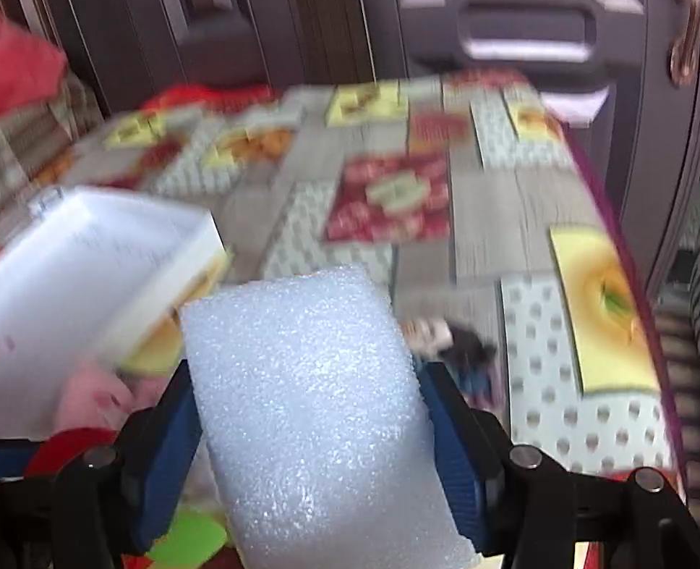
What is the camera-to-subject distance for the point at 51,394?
307mm

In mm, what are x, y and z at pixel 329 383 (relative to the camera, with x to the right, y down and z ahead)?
(-5, 24, 107)

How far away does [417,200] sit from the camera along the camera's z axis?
0.43 m

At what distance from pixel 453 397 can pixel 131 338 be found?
12.24 inches

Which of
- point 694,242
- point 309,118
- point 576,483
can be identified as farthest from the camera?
point 694,242

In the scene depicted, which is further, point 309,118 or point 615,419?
point 309,118

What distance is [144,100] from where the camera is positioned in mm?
990

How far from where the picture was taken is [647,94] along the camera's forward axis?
2.445ft

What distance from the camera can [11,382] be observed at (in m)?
0.32

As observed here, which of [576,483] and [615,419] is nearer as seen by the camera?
[576,483]

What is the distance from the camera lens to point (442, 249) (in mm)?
378

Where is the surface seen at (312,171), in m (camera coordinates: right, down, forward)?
(-0.044, -0.132, 0.511)

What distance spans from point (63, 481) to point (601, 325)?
0.32 m

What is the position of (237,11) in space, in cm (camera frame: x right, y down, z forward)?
(-24.1, -60.4, 82.9)

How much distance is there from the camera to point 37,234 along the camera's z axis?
1.466 feet

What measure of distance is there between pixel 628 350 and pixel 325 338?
0.25 meters

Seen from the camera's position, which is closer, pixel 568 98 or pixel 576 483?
pixel 576 483

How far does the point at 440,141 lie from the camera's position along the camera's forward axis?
0.51 meters

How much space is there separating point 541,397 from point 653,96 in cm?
86.7

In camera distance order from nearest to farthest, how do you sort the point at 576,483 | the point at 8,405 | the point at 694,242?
the point at 576,483 → the point at 8,405 → the point at 694,242

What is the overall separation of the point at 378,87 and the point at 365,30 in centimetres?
14.4

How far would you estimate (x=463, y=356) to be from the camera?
25.2cm

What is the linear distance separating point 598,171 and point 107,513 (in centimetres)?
111.0
